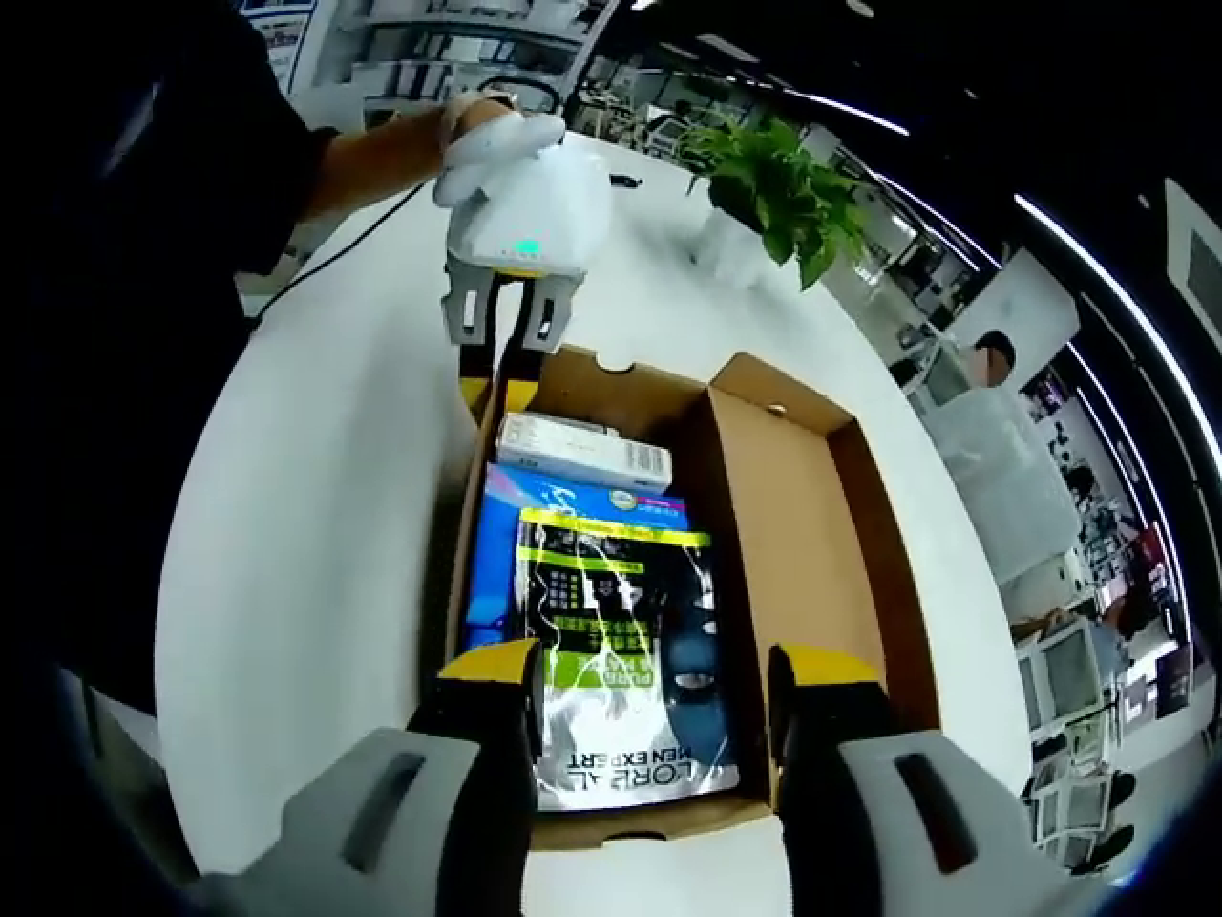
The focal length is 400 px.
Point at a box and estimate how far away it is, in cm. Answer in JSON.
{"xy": [541, 444], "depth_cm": 24.6}
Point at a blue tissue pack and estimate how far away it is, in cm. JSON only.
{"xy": [510, 488], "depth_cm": 22.8}
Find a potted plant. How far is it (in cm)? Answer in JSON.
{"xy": [774, 195], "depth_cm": 51.6}
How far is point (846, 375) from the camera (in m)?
0.71
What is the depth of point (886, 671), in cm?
24.7
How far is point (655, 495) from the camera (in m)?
0.27
